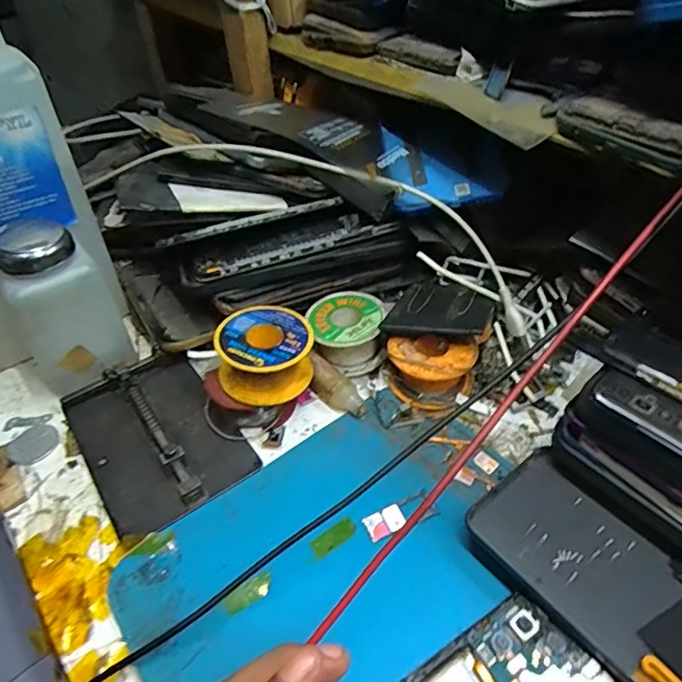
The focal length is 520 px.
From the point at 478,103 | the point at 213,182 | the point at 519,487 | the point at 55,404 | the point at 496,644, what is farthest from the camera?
the point at 213,182

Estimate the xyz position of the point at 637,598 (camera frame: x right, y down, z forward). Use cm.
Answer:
(13.0, 11.3, 23.0)

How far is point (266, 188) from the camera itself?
1.273 ft

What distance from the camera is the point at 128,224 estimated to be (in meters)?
0.401

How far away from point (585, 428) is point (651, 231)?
96 mm

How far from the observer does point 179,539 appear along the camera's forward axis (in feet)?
0.870

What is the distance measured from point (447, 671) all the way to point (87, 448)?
22.5 cm

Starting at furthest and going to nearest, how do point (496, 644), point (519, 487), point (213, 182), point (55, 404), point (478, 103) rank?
point (213, 182) > point (55, 404) > point (478, 103) > point (519, 487) > point (496, 644)

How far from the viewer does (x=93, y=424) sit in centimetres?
32.5

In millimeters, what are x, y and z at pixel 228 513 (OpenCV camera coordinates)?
(-58, 89, 277)

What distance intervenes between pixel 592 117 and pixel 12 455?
0.367 meters

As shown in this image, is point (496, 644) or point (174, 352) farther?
point (174, 352)

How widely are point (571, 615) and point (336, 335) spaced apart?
0.623 feet

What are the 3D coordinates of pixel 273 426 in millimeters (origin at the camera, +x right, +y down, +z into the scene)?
(-40, 51, 316)

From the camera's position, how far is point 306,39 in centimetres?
39.1

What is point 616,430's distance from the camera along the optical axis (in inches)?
9.18

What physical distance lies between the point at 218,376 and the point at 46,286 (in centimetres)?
10.7

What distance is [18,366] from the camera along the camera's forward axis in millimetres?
368

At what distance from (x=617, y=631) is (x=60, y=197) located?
369mm

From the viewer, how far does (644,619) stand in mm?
223

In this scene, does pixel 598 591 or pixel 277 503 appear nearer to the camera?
pixel 598 591

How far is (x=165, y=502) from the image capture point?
0.922ft
